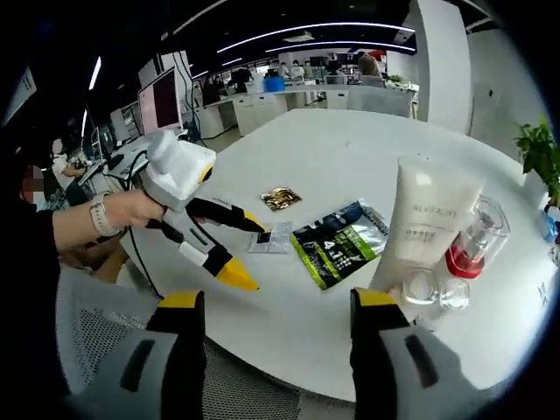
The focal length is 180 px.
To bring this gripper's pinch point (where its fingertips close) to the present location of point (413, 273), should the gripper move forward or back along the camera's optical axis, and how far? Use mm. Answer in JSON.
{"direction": "back", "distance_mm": 35}

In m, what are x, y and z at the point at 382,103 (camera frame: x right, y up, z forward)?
(0.650, 0.656, 0.866)

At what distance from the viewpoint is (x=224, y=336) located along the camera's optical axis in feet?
0.59

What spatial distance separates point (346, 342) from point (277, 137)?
65.1cm

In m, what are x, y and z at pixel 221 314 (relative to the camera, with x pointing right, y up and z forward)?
(-0.073, -0.138, 0.206)

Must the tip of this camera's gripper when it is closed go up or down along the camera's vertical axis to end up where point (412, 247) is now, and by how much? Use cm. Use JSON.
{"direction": "up", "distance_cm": 3.1}

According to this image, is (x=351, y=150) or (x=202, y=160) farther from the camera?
(x=351, y=150)

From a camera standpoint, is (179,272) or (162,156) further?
(179,272)

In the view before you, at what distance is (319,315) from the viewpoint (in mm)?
188

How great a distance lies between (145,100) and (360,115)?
98.9 centimetres

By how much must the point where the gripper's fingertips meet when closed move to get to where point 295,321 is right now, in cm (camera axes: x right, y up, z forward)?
(0.9, -7.7, 6.0)

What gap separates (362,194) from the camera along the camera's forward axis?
1.103 ft

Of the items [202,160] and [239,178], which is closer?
[202,160]

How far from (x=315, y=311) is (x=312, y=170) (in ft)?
1.07

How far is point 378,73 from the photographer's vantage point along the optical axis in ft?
7.92

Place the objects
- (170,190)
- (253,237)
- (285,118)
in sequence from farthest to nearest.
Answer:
(285,118)
(253,237)
(170,190)

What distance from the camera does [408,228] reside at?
0.09m

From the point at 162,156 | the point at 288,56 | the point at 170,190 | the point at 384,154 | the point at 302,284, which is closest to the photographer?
the point at 162,156

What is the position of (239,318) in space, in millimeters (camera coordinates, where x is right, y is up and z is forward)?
(-49, -137, 200)

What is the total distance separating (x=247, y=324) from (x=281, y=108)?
2.82 meters

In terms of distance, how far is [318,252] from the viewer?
0.26m

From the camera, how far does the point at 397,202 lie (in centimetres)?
8.9

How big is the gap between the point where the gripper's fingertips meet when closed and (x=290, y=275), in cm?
11.6

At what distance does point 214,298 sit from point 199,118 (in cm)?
376.8

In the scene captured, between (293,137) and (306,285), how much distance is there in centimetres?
53.6

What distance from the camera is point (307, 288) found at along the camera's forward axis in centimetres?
21.9

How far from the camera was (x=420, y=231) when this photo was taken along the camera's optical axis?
8.6 cm
